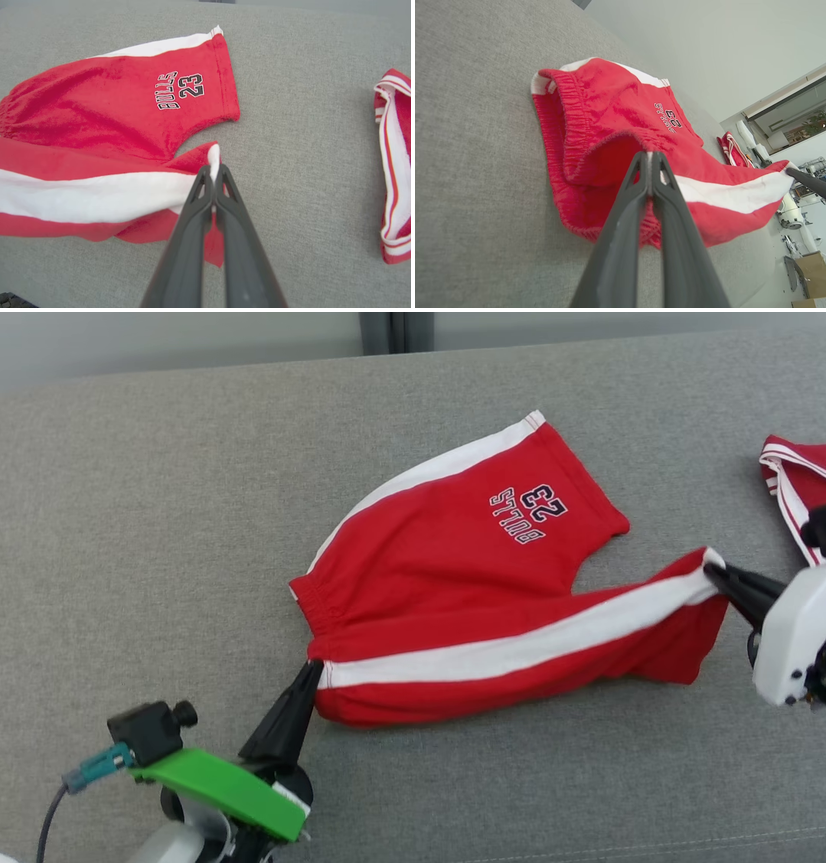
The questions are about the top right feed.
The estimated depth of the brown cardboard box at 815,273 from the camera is 152.7 cm.
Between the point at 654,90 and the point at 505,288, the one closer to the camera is the point at 505,288.
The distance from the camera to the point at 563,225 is 16.0 cm.
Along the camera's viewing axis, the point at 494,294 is 12.2 cm out.
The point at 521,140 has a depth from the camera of 16.1 cm.
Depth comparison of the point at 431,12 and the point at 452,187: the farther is the point at 431,12.
